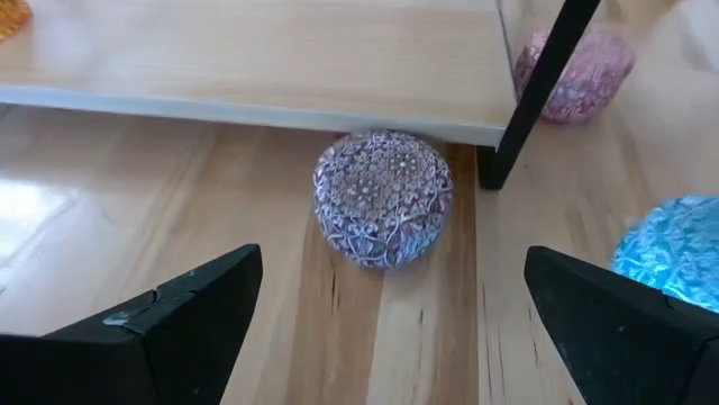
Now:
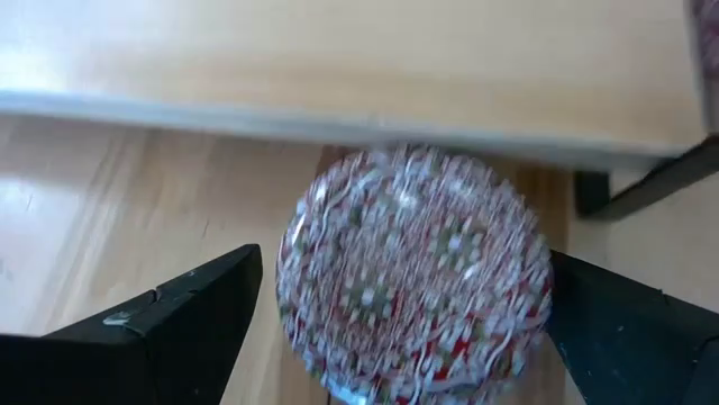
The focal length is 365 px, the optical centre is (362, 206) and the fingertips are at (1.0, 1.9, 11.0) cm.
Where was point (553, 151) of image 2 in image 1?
[447, 129]
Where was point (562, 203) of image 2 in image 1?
[471, 183]
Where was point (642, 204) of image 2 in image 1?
[507, 171]
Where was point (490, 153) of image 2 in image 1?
[416, 132]
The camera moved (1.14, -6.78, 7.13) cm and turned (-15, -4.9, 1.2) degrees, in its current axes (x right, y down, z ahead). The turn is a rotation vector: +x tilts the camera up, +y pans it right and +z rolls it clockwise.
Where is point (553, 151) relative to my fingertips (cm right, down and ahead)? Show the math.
Same point in image 1: (447, 129)
Lens distortion: small
Without the rotation = (447, 129) rotated by (15, 4.9, -1.2) degrees = (488, 15)
Parallax in y = 15 - 151 = -136 px
Pixels from centre = 15 - 206 = -191 px
Depth = (focal length · move down - pixels from centre · move ahead) / parallax = (365 · (-6.78) - (-191) · 7.13) / (-136) = (-2474.7 - (-1361.83)) / (-136) = -1112.87 / (-136) = 8.2 cm
Right of the camera = (x - centre x) · depth / focal length = (553 - 362) · 8.2 / 365 = 4.3 cm
Down from the camera = (y - centre y) · depth / focal length = (151 - 206) · 8.2 / 365 = -1.2 cm
From the fingertips = (right, down, depth) - fingertips = (4.3, -1.2, 8.2) - (1.0, 1.9, 11.0) = (3.3, -3.1, -2.8) cm
Between the fingers? no
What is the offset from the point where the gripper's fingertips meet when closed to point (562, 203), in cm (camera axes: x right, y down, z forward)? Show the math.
Same point in image 1: (471, 183)
Lens distortion: small
Without the rotation = (471, 183) rotated by (15, 4.9, -1.2) degrees = (512, 78)
Parallax in y = 78 - 203 = -125 px
Pixels from centre = 78 - 206 = -128 px
Depth = (focal length · move down - pixels from centre · move ahead) / parallax = (365 · (-6.78) - (-128) · 7.13) / (-125) = (-2474.7 - (-912.64)) / (-125) = -1562.06 / (-125) = 12.5 cm
Right of the camera = (x - centre x) · depth / focal length = (562 - 362) · 12.5 / 365 = 6.8 cm
Down from the camera = (y - centre y) · depth / focal length = (203 - 206) · 12.5 / 365 = -0.1 cm
From the fingertips = (right, down, depth) - fingertips = (6.8, -0.1, 12.5) - (1.0, 1.9, 11.0) = (5.8, -2.0, 1.5) cm
Between the fingers? no
